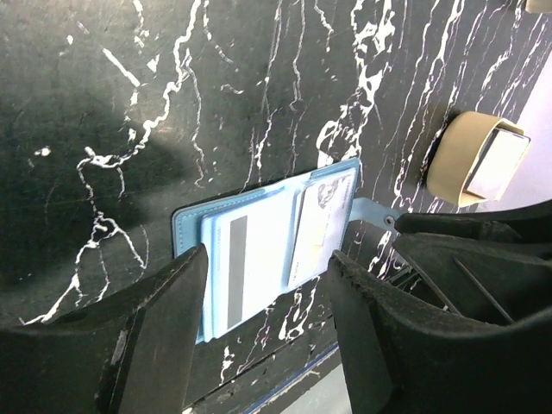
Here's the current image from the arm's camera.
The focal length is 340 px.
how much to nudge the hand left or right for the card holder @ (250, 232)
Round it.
left 1 cm

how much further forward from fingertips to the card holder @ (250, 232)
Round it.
roughly 4 cm

